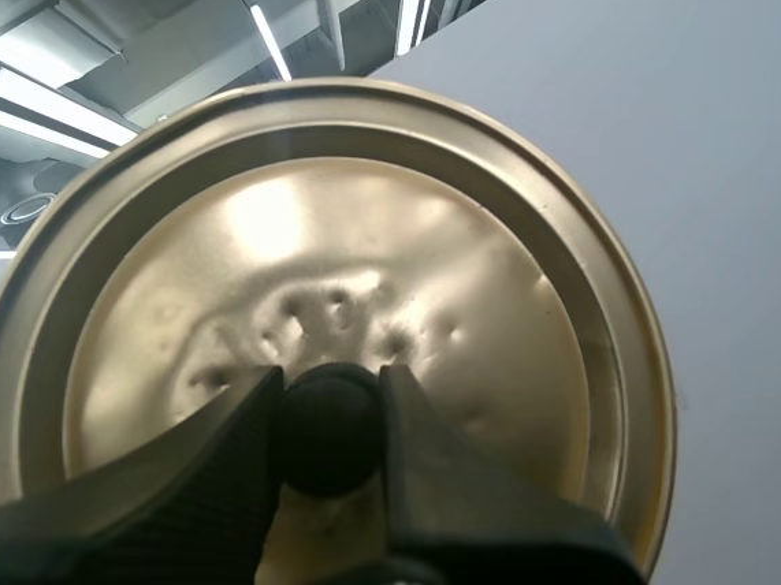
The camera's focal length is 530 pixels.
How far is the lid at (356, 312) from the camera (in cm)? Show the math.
Real span: about 16.4 cm
Edges: (5, 282), (661, 339)
Span in the image = sqrt((661 - 5)^2 + (339 - 282)^2) = 658 px
Depth = focal length * real span / span in the image = 530 * 16.4 / 658 = 13.2 cm
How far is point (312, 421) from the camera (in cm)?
11.8
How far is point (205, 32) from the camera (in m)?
2.426
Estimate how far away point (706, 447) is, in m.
0.364
